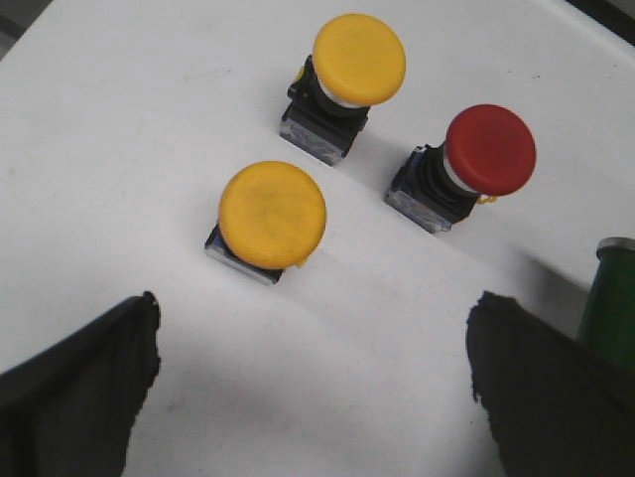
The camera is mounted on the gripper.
Query: Sliding a ruler held flat across the picture from its bottom edge upward, which of the green cylinder seen at x=607, y=327 or the large yellow button seen at x=272, y=216 does the ruler reach first?
Result: The green cylinder
Query: With left and right reversed by mistake, which of the green cylinder seen at x=607, y=327 or the large yellow button seen at x=272, y=216 would be picked as 'the one on the right'?
Result: The large yellow button
Query: Along the camera's left-right direction, which way would the large yellow button seen at x=272, y=216 have to move to get farther from the green cylinder seen at x=607, y=327: left or right?
Result: Left
